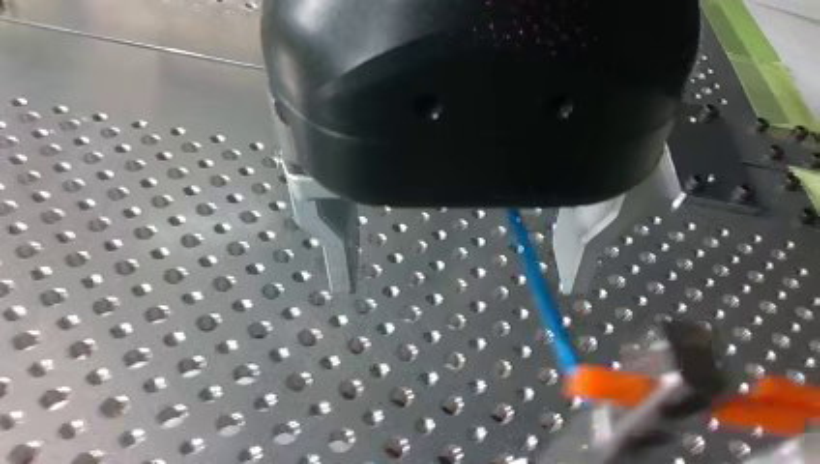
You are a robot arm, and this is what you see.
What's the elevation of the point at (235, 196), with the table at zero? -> Its height is 0 inches.
